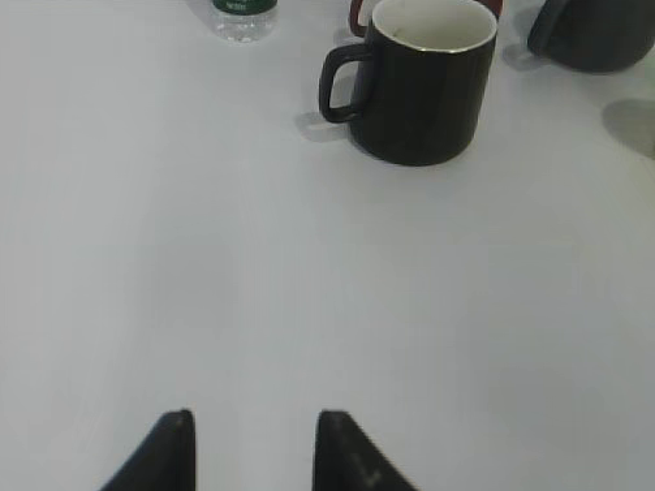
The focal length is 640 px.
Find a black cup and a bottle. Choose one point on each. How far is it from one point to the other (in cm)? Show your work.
Black cup: at (425, 56), depth ≈ 39.9 cm
Bottle: at (245, 17), depth ≈ 54.7 cm
Offset in the image plane ≈ 13.9 cm
Depth offset = 54.7 - 39.9 = 14.8 cm
Total distance = √(offset in the image plane² + depth offset²) = √(13.9² + 14.8²) = 20.3 cm
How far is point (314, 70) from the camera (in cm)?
53.5
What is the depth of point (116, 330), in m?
0.35
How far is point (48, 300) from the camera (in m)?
0.37
